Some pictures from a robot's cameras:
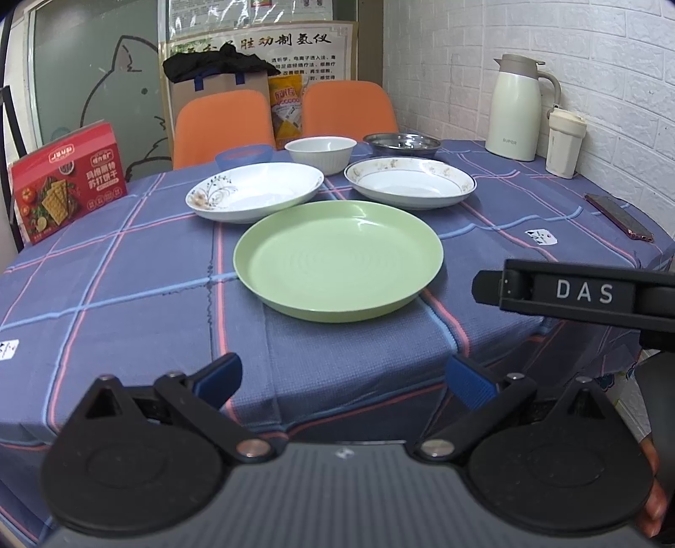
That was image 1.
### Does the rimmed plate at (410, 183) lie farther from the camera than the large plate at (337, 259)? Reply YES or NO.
YES.

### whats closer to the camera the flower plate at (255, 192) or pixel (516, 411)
pixel (516, 411)

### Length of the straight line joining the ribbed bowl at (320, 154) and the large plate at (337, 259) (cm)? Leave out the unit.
22.4

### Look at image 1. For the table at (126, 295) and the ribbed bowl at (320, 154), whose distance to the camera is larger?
ribbed bowl

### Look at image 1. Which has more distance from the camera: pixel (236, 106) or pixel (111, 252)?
pixel (236, 106)

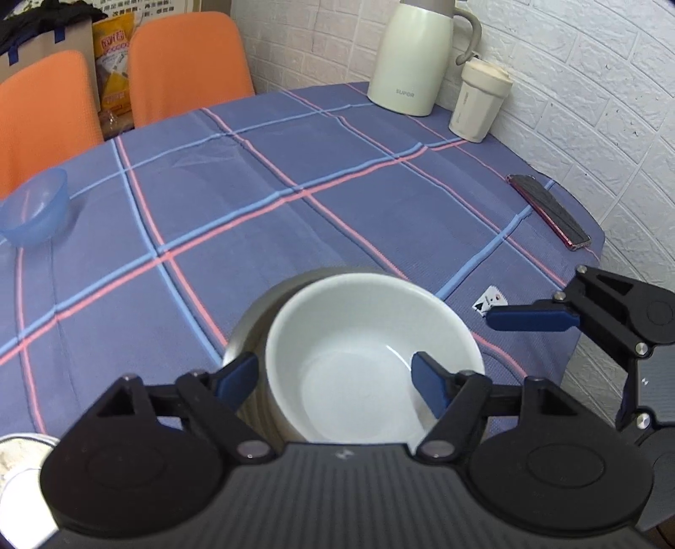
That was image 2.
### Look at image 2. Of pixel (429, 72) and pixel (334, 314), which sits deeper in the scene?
pixel (429, 72)

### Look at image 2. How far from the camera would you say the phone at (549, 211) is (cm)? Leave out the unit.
38.0

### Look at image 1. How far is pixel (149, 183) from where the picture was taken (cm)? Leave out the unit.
51.6

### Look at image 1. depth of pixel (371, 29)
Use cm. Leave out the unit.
118.5

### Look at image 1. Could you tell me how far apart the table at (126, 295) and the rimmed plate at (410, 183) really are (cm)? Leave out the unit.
38.7

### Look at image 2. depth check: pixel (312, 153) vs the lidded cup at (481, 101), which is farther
lidded cup at (481, 101)

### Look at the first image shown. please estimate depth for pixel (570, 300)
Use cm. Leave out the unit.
8.4

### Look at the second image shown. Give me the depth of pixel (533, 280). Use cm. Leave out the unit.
29.1

